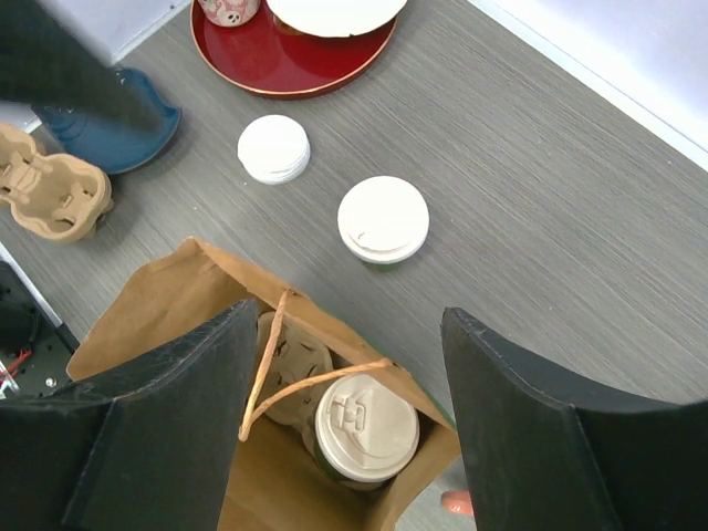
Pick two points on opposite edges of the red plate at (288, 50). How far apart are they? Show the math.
True span ≈ 25.9 cm
Edge pixels: (193, 39), (372, 62)
Span in the image = √((372 - 193)² + (62 - 39)²) = 180 px
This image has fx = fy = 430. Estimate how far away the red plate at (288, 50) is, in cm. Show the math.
Depth = focal length · true span / span in the image = 430 · 25.9 / 180 = 61.9 cm
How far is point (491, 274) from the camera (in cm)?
51.7
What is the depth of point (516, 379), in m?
0.08
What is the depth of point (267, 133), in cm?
55.6
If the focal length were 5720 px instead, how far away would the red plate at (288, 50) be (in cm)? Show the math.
Depth = focal length · true span / span in the image = 5720 · 25.9 / 180 = 823.0 cm
